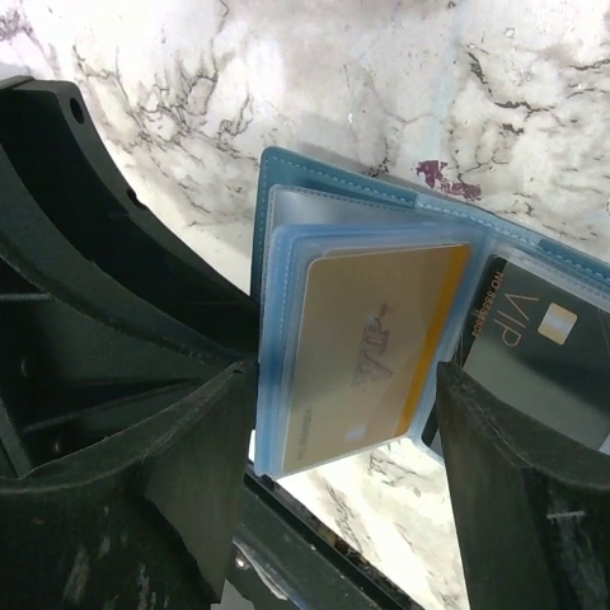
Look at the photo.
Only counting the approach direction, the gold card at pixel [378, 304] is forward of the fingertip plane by 16 millimetres.
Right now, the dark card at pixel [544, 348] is 61 millimetres from the gripper tips.
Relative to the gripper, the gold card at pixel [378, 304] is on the right.
